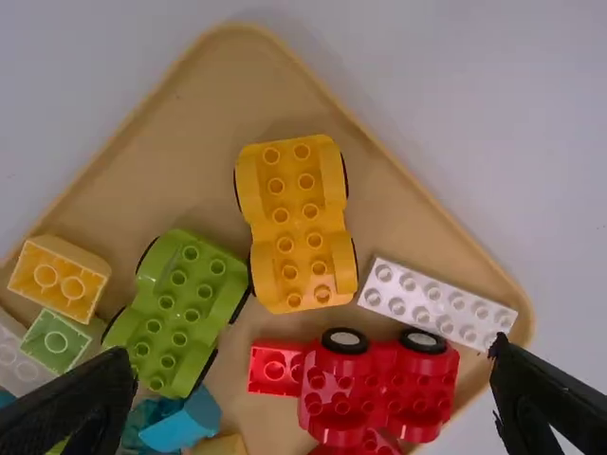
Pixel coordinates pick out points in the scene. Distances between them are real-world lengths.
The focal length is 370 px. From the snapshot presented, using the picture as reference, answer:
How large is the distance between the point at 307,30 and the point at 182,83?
7.8 centimetres

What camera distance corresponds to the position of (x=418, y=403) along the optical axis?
0.714ft

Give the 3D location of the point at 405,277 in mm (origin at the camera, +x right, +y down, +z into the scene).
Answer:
(56, 27, 220)

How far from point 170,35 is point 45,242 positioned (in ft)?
0.45

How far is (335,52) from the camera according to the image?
21.3 cm

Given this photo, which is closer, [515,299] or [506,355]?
[506,355]

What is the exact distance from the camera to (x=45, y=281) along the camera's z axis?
0.21 meters

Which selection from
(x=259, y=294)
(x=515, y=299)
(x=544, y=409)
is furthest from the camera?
(x=515, y=299)

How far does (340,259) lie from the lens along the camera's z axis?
197 millimetres

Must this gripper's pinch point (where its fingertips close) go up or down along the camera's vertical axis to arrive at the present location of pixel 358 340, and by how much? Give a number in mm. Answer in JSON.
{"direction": "down", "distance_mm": 29}

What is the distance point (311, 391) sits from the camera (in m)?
0.21

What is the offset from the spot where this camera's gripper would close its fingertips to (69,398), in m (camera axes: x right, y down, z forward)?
(-0.047, -0.002, -0.024)

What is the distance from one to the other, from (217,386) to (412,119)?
0.681ft

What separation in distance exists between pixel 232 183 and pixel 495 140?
0.16m

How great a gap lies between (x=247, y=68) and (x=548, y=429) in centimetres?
20.6

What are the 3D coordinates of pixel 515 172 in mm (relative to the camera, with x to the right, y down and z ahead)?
(124, -36, 225)

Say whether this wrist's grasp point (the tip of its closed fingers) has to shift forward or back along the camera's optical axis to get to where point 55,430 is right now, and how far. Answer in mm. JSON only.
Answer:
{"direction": "back", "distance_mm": 28}

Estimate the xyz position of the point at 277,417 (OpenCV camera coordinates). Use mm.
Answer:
(-23, 124, 245)

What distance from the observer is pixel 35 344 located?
0.695 ft

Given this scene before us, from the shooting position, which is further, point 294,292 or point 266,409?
point 266,409

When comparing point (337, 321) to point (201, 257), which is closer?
point (201, 257)

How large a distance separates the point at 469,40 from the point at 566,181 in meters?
0.10

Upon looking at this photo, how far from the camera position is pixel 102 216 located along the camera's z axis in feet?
0.73

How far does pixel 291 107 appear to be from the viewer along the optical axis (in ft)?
0.70

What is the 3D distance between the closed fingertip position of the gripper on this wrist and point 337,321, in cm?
14.1

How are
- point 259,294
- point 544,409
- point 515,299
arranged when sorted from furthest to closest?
1. point 515,299
2. point 259,294
3. point 544,409

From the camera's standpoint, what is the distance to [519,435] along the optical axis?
0.08 metres
